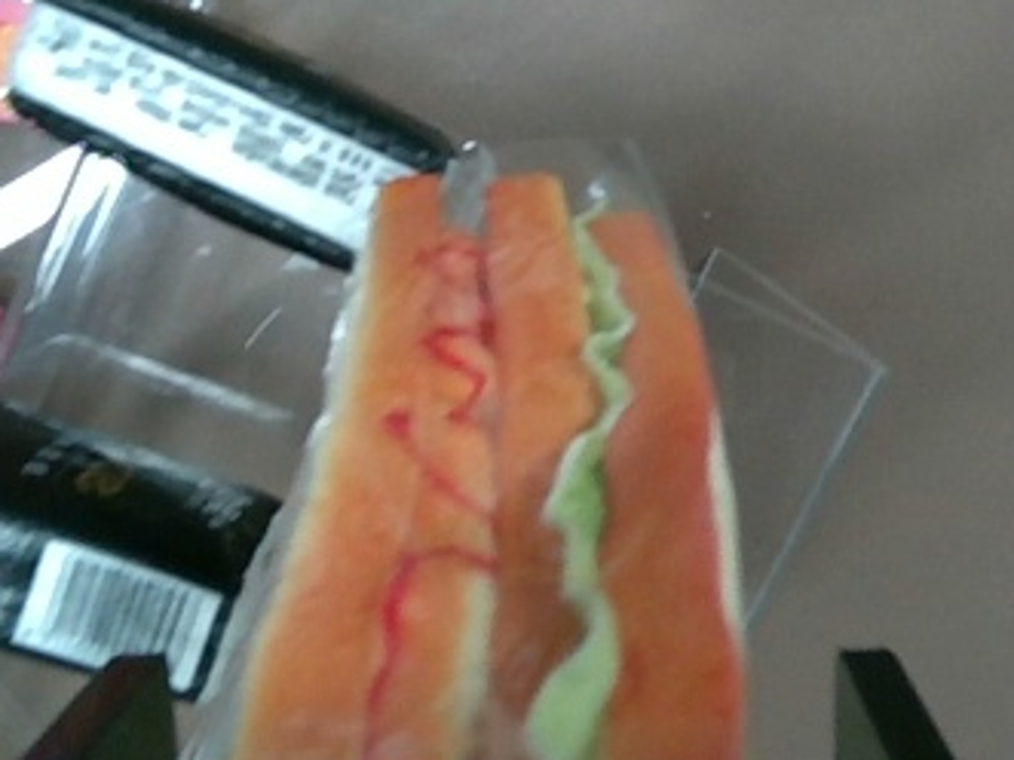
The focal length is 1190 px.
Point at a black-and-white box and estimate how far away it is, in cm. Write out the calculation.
Position in the image: (228, 124)
Edge pixels: (186, 201), (263, 44)
Size in the image = sqrt((263 - 186)**2 + (201 - 44)**2) = 175 px
Actual size ~ 3.0 cm
Depth = focal length * actual size / size in the image = 1190 * 3.0 / 175 = 20.4 cm
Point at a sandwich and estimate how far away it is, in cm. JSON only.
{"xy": [503, 599], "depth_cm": 12.0}
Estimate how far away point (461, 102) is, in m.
0.346
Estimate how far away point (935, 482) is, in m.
0.370
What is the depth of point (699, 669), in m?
0.112
